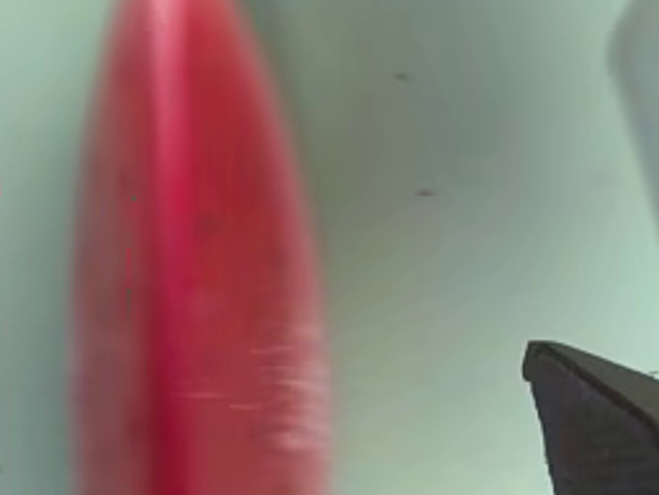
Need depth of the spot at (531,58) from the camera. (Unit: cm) 20.4 centimeters
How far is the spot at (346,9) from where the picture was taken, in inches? 8.1 inches
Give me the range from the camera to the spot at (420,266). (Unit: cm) 19.9 centimeters
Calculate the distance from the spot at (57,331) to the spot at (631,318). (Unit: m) 0.109 meters
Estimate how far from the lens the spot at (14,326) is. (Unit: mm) 196 millimeters
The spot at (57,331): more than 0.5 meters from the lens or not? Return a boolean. false
